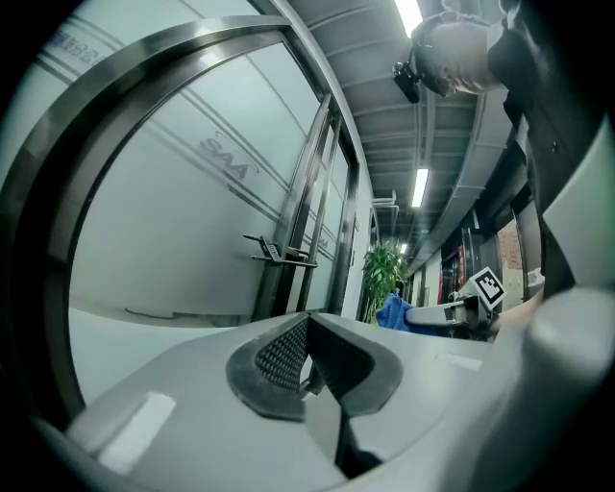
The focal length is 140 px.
Operator: Less than 50 inches between the lens and the spot at <427, 144>? Yes or no?
Robot: No.
Operator: How much distance separates the camera from the spot at <411, 311>?
Robot: 7.6 inches.
Operator: please estimate depth for the spot at <319, 271>
Robot: 41.1 inches.
Operator: Is the camera closer to the spot at <361, 290> than to the spot at <327, 135>? Yes or no?
Robot: No.
Operator: I'm trying to figure out if the spot at <197, 151> or the spot at <269, 292> is closer to the camera. Which?
Robot: The spot at <197, 151>.
Operator: I'm wondering how far the spot at <269, 292> is from the spot at <411, 311>.
Robot: 18.1 inches.
Operator: I'd like to know the distance between the spot at <361, 290> and the spot at <319, 271>.
Robot: 58.9 inches.
Operator: Using depth, how far is the spot at <327, 135> from the spot at <197, 151>?
Robot: 43.3 inches.
